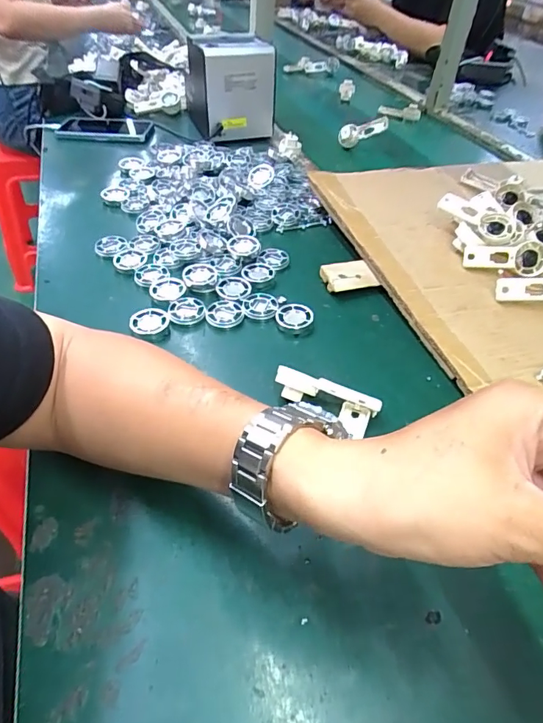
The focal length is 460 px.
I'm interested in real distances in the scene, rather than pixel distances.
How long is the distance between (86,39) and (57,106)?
0.538m

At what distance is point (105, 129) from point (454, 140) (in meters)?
0.744

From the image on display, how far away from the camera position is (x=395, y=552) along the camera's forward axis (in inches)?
7.27

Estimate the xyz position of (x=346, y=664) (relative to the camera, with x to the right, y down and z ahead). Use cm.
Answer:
(4.4, 17.9, 27.0)

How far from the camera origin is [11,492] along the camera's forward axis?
27.38 inches

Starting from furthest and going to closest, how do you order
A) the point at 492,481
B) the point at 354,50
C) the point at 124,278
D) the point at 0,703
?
the point at 354,50, the point at 124,278, the point at 0,703, the point at 492,481

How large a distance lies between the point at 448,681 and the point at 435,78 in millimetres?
1207

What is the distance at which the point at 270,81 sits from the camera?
79.4cm

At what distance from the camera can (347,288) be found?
20.51 inches

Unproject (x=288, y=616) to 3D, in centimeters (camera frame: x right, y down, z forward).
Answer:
(1.1, 16.1, 28.8)

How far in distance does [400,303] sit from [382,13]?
6.064 ft

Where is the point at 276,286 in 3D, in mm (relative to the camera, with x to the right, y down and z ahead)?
(6, -86, 527)

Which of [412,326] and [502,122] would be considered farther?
[502,122]

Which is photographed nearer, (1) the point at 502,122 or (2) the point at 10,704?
(2) the point at 10,704

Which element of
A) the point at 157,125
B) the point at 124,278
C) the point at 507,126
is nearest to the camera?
the point at 124,278

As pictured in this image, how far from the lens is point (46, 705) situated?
25.2 cm

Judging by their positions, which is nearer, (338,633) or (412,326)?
(338,633)

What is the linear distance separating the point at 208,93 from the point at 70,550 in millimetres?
804

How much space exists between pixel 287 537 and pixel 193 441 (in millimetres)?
125

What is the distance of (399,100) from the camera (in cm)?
118.5

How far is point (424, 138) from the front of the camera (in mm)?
1022

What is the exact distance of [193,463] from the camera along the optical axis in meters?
0.253

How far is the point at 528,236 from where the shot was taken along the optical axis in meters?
0.543
